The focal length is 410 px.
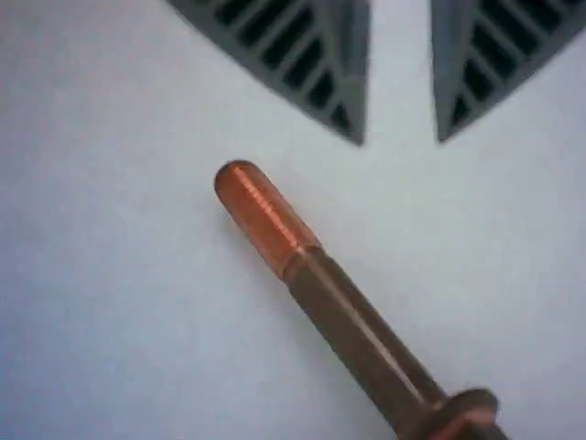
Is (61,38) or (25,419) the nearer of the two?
(61,38)

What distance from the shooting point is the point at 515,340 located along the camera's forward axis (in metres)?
0.219

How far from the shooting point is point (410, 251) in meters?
0.196

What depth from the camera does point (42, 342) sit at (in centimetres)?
21.6

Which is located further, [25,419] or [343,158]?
[25,419]

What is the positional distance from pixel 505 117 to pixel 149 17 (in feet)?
0.475

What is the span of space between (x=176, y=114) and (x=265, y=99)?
36mm

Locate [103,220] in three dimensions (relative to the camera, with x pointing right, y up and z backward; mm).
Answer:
(-86, 0, -188)

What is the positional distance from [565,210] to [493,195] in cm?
3.5

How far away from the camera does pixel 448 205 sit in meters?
0.186

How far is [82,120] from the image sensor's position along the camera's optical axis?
169 millimetres

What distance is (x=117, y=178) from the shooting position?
17.9 centimetres

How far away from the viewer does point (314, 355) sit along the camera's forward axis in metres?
0.221

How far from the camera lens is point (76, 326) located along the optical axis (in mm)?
212

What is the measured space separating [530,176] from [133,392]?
0.230 m

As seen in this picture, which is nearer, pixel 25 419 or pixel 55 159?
pixel 55 159

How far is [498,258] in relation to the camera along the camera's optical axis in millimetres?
198

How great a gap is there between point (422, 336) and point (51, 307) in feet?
0.622

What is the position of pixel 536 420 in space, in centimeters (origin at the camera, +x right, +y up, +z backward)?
(14.4, -11.8, -24.4)

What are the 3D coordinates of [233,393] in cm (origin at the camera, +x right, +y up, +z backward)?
(-3.3, -9.8, -23.4)

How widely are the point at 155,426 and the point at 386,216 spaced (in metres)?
0.182
